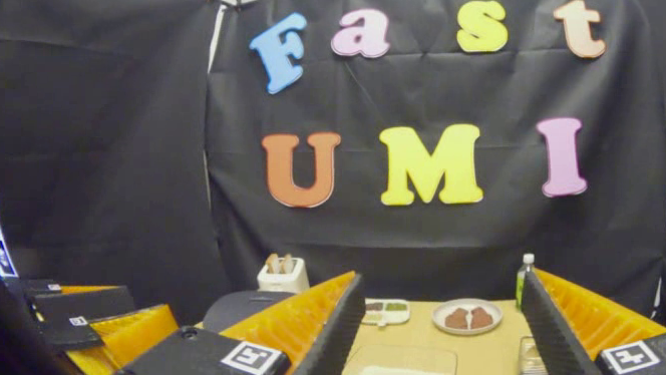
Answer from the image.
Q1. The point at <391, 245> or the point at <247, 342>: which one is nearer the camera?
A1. point at <247, 342>

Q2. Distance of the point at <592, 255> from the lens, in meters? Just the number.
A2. 0.855

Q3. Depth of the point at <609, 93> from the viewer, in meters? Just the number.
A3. 0.789

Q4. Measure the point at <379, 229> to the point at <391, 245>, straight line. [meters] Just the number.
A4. 0.078

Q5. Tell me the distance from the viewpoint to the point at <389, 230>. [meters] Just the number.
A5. 1.131

